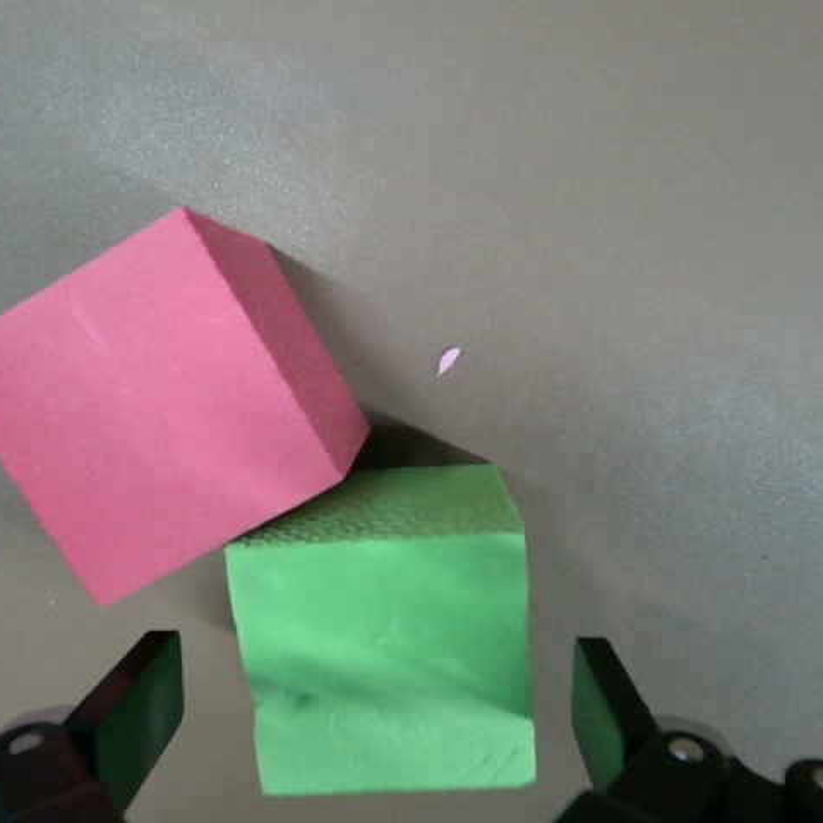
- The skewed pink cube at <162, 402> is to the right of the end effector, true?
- No.
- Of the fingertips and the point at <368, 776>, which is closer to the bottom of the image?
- The point at <368, 776> is closer to the bottom edge than the fingertips.
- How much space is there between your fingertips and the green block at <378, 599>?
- 4.0cm, roughly.
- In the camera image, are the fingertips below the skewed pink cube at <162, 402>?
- Yes.
